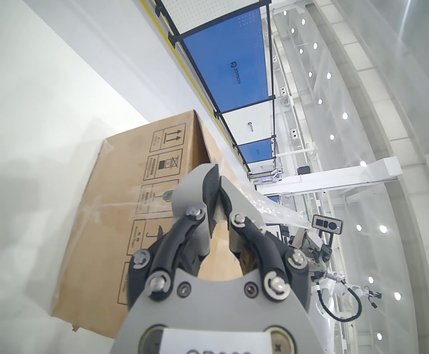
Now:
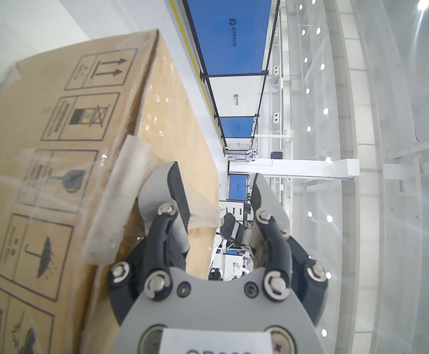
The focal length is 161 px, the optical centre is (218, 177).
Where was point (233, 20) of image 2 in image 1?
[234, 63]
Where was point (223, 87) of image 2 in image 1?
[236, 119]
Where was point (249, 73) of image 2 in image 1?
[258, 101]
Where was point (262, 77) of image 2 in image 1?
[270, 101]
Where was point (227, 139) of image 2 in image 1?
[249, 164]
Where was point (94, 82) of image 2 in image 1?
[166, 145]
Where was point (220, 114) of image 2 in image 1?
[238, 143]
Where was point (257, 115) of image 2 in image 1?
[274, 136]
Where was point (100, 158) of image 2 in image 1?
[177, 182]
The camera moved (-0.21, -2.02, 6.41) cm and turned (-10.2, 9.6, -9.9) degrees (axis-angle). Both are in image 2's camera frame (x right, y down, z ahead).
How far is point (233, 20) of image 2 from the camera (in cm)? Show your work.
Match in image 1: (234, 63)
Lens distortion: too large to triangulate
Depth ≈ 181.7 cm
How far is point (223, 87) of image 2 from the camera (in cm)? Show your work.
Match in image 1: (236, 119)
Lens distortion: small
Corrected for the turn = (236, 119) rotated by (10.2, -9.6, 9.9) degrees = (222, 87)
Parallax in x = 222 - 223 = -1 px, too small to triangulate
Depth ≈ 303.5 cm
